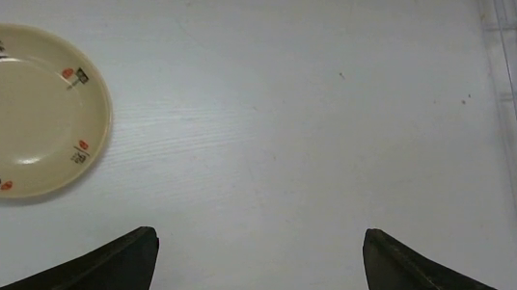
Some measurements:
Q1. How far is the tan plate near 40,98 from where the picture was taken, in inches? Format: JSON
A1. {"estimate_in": 13.6}

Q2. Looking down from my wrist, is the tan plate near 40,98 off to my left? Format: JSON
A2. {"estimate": true}

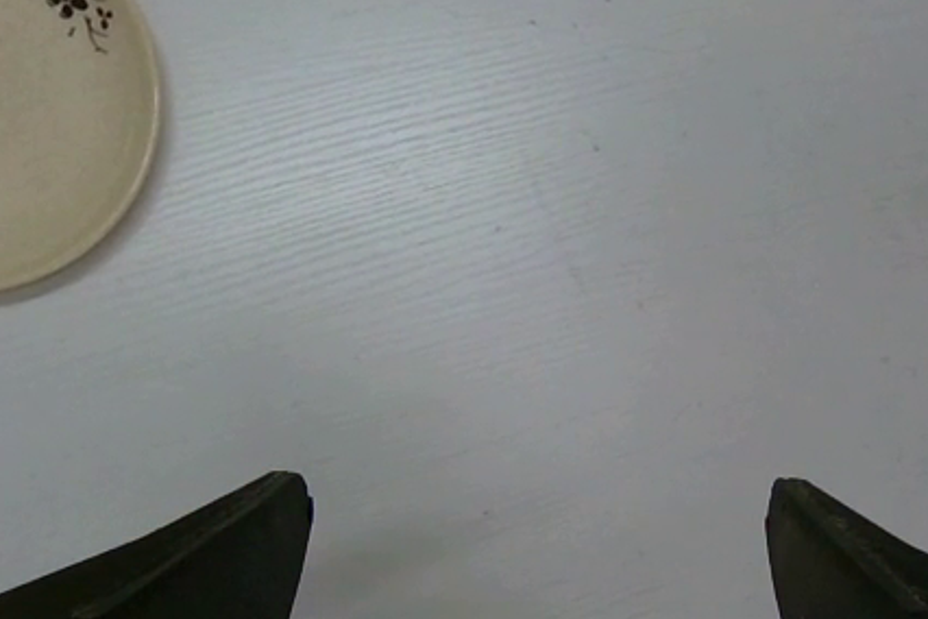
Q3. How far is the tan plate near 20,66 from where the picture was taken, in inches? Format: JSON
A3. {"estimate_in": 12.6}

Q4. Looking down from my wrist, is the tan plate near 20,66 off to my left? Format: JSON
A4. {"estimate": true}

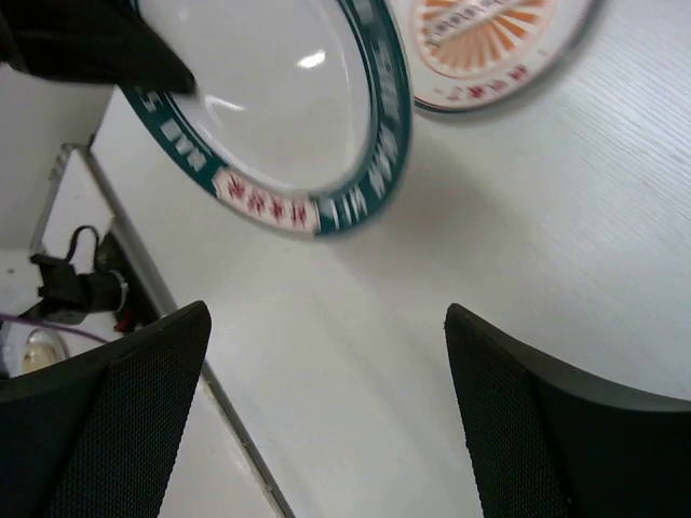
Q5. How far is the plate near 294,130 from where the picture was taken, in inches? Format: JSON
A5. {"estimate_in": 8.4}

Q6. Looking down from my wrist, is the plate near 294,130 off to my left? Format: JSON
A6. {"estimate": true}

